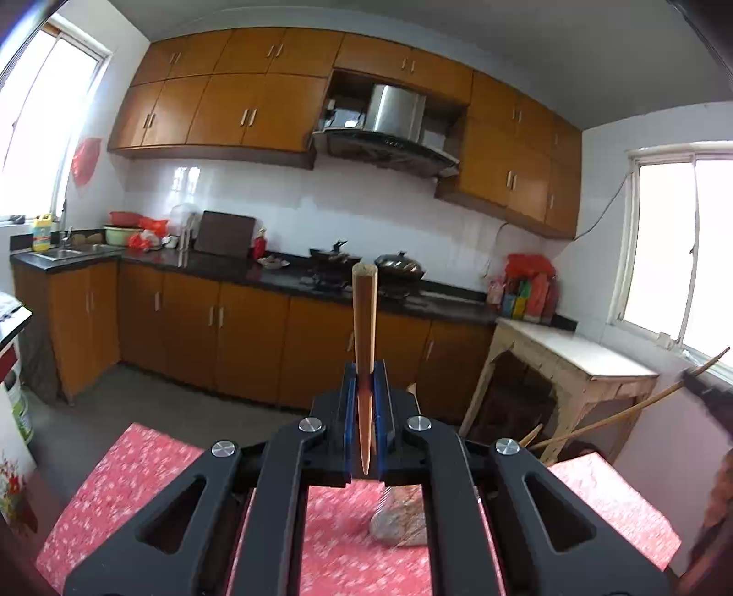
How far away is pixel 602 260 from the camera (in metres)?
1.461

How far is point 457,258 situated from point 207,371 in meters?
1.867

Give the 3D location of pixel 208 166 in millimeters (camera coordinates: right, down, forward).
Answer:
(-1159, -972, 1691)

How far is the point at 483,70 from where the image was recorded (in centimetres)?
142.9

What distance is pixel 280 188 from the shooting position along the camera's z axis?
180.0 cm

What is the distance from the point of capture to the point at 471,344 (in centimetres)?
156.4

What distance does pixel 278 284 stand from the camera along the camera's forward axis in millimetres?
1387

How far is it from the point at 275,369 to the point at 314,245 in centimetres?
88.3

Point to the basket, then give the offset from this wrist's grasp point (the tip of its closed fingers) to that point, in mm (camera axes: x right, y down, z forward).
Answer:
(399,523), offset (53, 320, 208)

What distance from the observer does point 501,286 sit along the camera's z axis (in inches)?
79.27

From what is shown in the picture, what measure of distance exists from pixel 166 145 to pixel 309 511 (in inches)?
79.42

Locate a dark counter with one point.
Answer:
[275,274]

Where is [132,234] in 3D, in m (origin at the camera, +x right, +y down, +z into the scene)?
(-1.606, -0.433, 1.415)

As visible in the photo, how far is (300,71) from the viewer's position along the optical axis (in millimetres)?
1290

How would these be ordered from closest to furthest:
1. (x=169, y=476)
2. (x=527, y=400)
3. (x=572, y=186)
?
(x=169, y=476) < (x=527, y=400) < (x=572, y=186)

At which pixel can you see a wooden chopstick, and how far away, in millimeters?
[364, 320], 102 millimeters

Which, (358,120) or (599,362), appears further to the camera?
(358,120)

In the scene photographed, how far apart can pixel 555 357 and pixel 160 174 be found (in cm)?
279.5

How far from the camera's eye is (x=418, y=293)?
1973mm

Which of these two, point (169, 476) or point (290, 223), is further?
point (290, 223)
